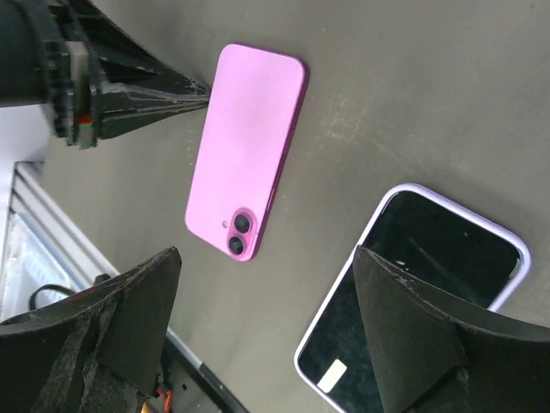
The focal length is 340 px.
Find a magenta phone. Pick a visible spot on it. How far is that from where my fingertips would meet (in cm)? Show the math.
Where the fingertips would meet: at (266, 255), depth ≈ 14.9 cm
Magenta phone: at (259, 86), depth ≈ 22.2 cm
Forward = object depth - fingertip depth = 22.2 - 14.9 = 7.3 cm
Right of the fingertips ≈ -0.7 cm
Down from the fingertips ≈ -10.1 cm
Total distance = √(forward² + right² + down²) = √(7.3² + (-0.7)² + (-10.1)²) = 12.5 cm
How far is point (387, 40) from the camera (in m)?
0.18
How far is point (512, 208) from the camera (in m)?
0.17
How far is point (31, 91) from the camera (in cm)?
18.8
